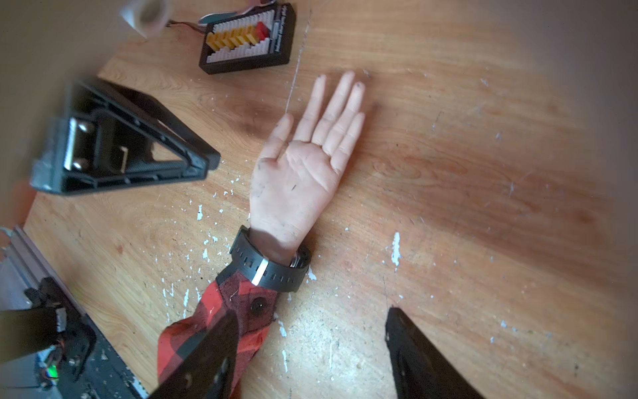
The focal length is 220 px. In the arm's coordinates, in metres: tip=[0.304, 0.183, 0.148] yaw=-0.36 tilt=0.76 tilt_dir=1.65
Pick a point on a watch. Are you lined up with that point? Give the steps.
Watch: at (269, 275)
Where the gripper would land if lowered straight down: (364, 279)
Error right in the image ≈ -0.070 m
Error up in the image ≈ 0.007 m
Image right, in the arm's axes = (cos(yaw), sin(yaw)) = (cos(-0.36), sin(-0.36)) = (0.936, -0.352)
Image up, in the arm's axes = (-sin(yaw), cos(yaw)) = (0.352, 0.936)
Move = error right · image right + error up · image up = -0.070 · (0.936, -0.352) + 0.007 · (0.352, 0.936) = (-0.063, 0.031) m
Goal = tip + move = (0.304, 0.183) + (-0.063, 0.031) = (0.241, 0.214) m
Length of the move = √((-0.063)² + 0.031²) = 0.070 m
Lined up (within 0.02 m)? 0.070 ≥ 0.02, so no
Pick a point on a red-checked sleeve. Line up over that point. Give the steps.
Red-checked sleeve: at (238, 295)
Where the gripper would land if lowered straight down: (364, 279)
Error right in the image ≈ -0.099 m
Error up in the image ≈ -0.010 m
Image right, in the arm's axes = (cos(yaw), sin(yaw)) = (cos(-0.36), sin(-0.36)) = (0.936, -0.352)
Image up, in the arm's axes = (-sin(yaw), cos(yaw)) = (0.352, 0.936)
Move = error right · image right + error up · image up = -0.099 · (0.936, -0.352) + (-0.010) · (0.352, 0.936) = (-0.096, 0.025) m
Goal = tip + move = (0.304, 0.183) + (-0.096, 0.025) = (0.208, 0.208) m
Length of the move = √((-0.096)² + 0.025²) = 0.099 m
Lined up before moving (within 0.02 m)? 0.099 ≥ 0.02, so no
